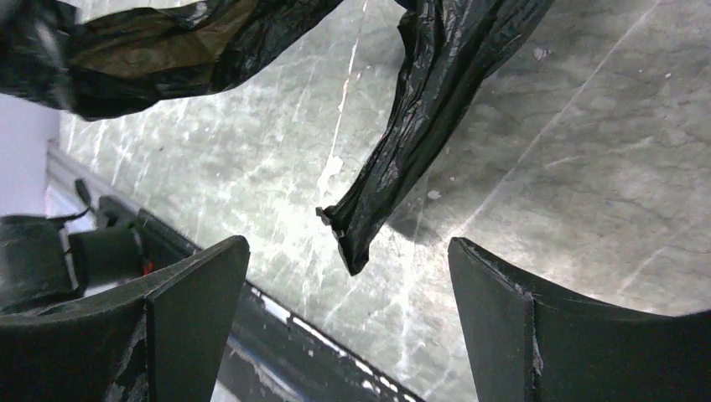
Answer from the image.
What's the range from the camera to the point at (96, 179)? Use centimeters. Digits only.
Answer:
48.2
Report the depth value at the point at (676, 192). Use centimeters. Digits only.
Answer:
16.3
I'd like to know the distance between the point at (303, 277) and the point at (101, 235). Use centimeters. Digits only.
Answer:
24.6
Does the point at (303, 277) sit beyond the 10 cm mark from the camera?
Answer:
yes
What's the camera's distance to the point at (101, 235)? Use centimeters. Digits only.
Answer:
38.1
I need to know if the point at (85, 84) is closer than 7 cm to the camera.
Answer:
no
